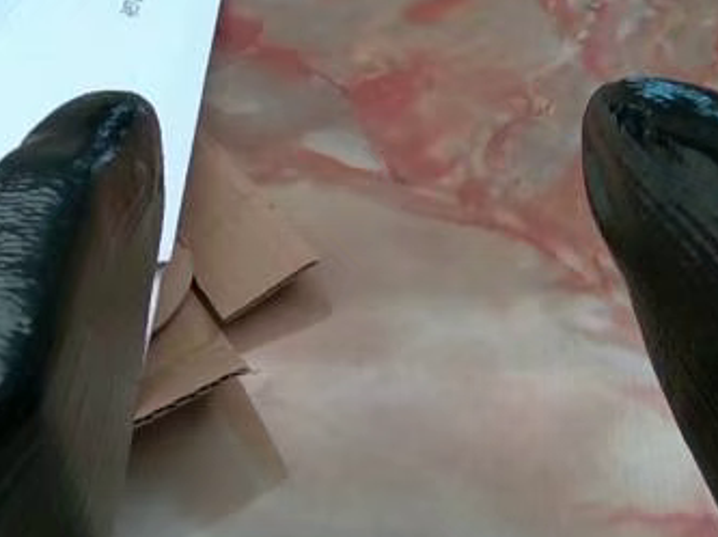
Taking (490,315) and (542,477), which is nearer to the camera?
(542,477)

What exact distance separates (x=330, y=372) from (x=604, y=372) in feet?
0.172

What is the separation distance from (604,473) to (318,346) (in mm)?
62

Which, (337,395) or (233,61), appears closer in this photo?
(337,395)

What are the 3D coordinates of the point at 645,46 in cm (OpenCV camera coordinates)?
(8.1, -6.3, 25.0)

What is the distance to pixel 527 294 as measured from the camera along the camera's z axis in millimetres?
186

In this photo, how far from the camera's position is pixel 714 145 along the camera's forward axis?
0.075 metres

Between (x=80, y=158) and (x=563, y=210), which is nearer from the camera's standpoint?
(x=80, y=158)

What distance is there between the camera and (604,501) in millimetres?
149

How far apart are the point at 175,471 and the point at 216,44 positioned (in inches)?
7.08

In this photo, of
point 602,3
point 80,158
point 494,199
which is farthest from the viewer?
point 602,3

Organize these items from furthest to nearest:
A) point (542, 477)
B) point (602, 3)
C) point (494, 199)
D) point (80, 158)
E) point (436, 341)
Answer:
point (602, 3) → point (494, 199) → point (436, 341) → point (542, 477) → point (80, 158)

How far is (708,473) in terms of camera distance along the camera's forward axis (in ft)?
0.281

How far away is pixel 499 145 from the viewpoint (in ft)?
0.744

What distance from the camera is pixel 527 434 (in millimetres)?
161

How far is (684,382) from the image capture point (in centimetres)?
8.6

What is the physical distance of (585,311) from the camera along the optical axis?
18.0cm

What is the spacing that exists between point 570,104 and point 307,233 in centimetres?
8.0

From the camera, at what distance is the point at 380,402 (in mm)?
172

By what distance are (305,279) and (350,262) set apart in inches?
0.44

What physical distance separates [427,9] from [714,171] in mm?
231

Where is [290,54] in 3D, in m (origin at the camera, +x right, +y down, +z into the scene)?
(-0.024, -0.071, 0.286)

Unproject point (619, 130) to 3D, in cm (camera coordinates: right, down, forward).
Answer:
(2.6, -1.4, 9.0)
